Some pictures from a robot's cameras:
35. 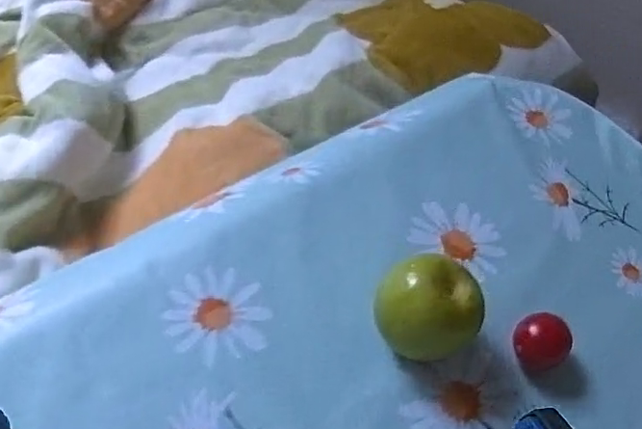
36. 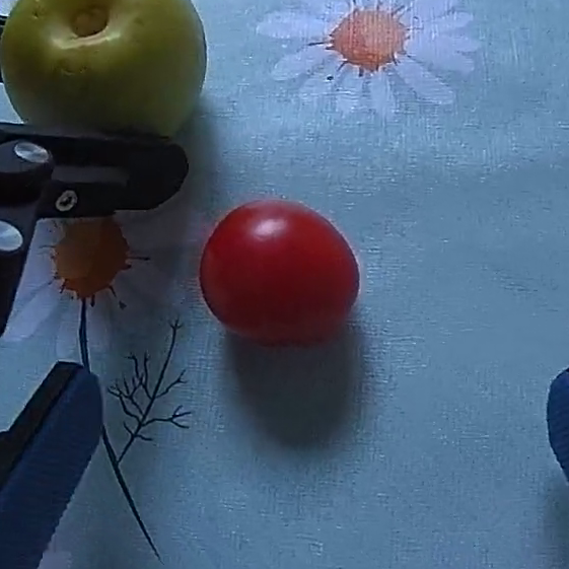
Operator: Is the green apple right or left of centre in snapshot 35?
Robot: right
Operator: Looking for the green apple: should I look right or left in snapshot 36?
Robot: left
